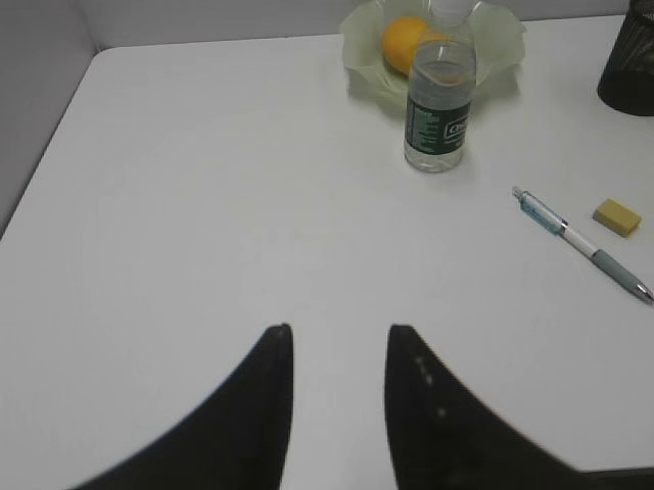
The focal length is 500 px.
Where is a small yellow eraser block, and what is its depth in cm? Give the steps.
Location: (617, 217)
Endpoints: (610, 229), (624, 206)
Size in pixels = √((624 − 610)² + (229 − 206)²) = 27 px
Real size ≈ 2.5 cm
Depth = focal length × real size ÷ size in pixels = 500 × 2.5 ÷ 27 = 46.3 cm
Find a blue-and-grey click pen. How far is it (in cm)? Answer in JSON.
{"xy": [584, 245], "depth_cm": 42.5}
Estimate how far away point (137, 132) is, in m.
0.571
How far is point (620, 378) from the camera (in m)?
0.357
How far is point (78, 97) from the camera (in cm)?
62.0
